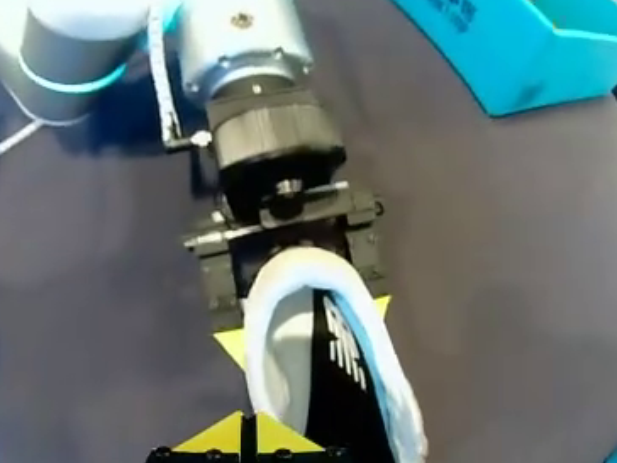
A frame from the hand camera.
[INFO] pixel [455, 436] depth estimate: 247 millimeters
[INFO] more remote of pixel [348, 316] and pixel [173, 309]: pixel [173, 309]
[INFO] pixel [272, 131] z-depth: 158 millimeters
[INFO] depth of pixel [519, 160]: 330 millimeters
